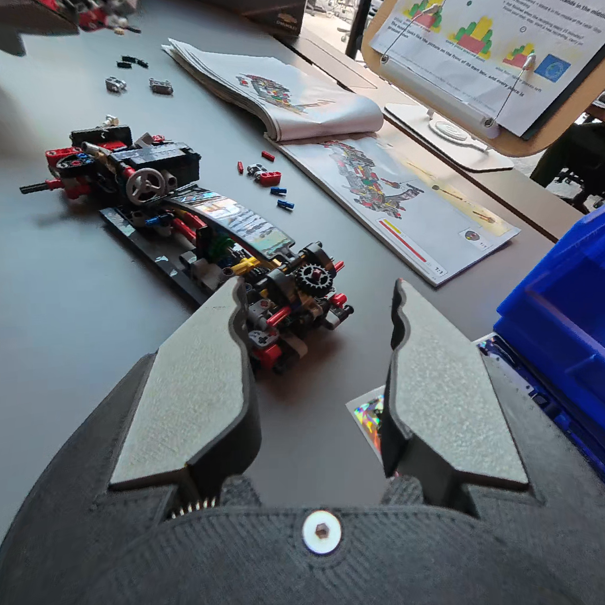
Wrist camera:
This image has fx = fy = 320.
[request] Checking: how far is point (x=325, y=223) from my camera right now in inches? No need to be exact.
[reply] 12
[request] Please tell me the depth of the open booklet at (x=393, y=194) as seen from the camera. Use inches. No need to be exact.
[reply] 15
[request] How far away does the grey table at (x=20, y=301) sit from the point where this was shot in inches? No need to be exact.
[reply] 7
